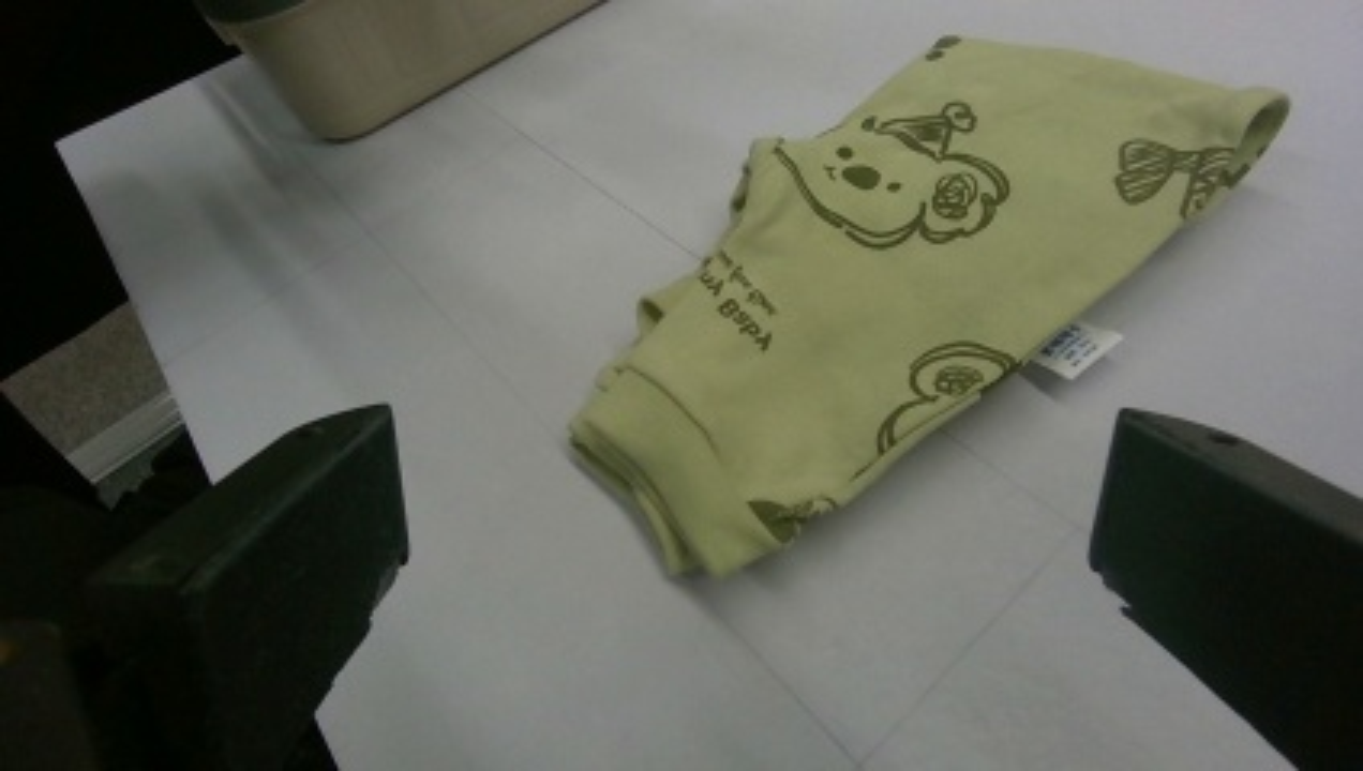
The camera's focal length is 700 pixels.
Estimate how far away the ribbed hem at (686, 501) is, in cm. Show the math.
Real span: about 6.6 cm
Endpoints: (605, 394), (737, 568)
Span in the image = sqrt((737 - 605)^2 + (568 - 394)^2) = 218 px
Distance from the camera = focal length * real span / span in the image = 700 * 6.6 / 218 = 21.2 cm
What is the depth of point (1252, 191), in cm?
26.0
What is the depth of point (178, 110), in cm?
43.1
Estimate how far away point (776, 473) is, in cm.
20.3
